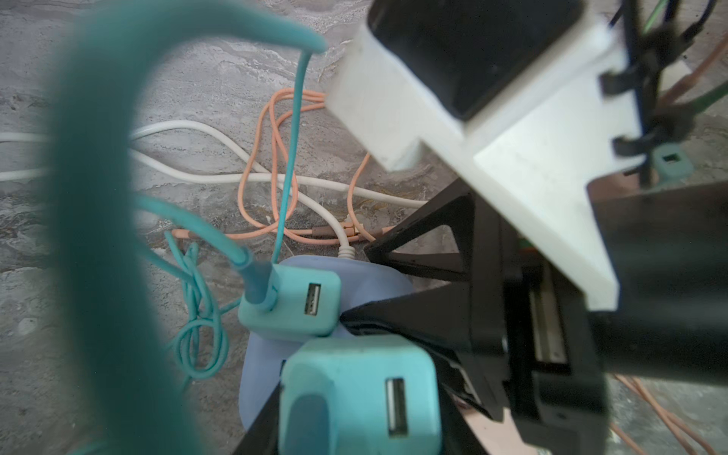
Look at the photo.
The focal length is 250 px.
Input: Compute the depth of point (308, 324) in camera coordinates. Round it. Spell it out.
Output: eleven centimetres
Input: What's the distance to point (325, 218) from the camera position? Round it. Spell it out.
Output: twenty centimetres
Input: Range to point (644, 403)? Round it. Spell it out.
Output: eighteen centimetres
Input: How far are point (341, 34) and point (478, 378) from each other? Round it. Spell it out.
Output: thirty-one centimetres
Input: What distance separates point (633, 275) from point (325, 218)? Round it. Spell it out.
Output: sixteen centimetres
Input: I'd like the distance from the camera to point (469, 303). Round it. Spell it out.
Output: eight centimetres
